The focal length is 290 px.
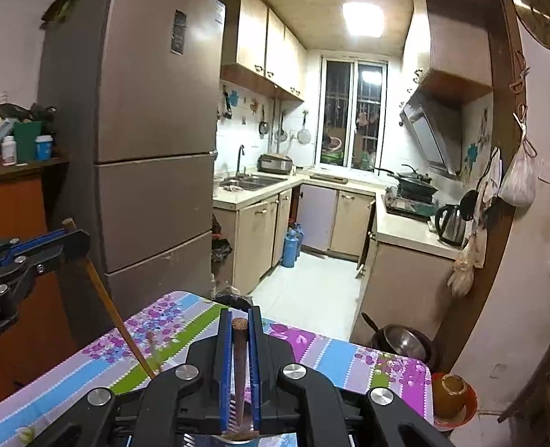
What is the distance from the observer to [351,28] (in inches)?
83.16

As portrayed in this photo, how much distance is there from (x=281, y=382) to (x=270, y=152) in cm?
331.7

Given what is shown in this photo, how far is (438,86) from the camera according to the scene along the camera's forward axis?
4.403 feet

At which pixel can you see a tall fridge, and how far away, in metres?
(150, 133), 0.812 metres

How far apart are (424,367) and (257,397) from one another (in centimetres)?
71.1

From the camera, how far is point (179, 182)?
99.4 cm

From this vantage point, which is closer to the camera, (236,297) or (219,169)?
(236,297)

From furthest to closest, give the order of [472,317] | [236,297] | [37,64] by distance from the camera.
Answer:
[236,297] > [472,317] > [37,64]

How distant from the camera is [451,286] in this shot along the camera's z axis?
46.76 inches

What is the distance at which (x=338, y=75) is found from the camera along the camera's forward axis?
117.42 inches

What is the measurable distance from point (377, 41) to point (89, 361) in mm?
3147

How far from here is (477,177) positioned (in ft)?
4.26

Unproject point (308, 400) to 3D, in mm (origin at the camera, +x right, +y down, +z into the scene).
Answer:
(10, 44, 62)

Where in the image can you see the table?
[62,380]

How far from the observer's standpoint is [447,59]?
1.04 meters

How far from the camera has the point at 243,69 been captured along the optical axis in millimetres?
1737

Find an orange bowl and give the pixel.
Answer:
(470, 409)

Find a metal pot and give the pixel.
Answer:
(401,342)

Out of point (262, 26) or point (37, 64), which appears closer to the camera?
point (37, 64)

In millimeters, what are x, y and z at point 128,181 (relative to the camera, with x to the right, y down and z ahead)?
(-436, -132, 774)

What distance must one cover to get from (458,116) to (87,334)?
2459 mm
